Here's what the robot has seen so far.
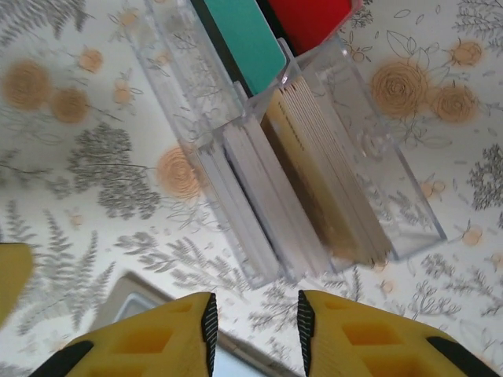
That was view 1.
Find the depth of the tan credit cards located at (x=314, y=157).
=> approximately 13.1 cm
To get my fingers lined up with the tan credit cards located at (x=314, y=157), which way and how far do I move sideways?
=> 2.5 cm right
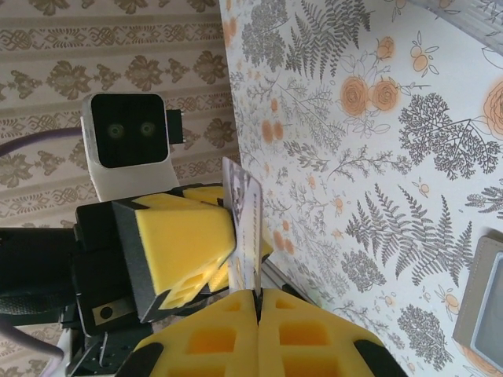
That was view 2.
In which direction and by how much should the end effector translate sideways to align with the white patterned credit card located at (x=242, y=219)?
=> 0.5 cm left
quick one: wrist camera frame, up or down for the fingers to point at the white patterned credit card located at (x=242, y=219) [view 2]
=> up
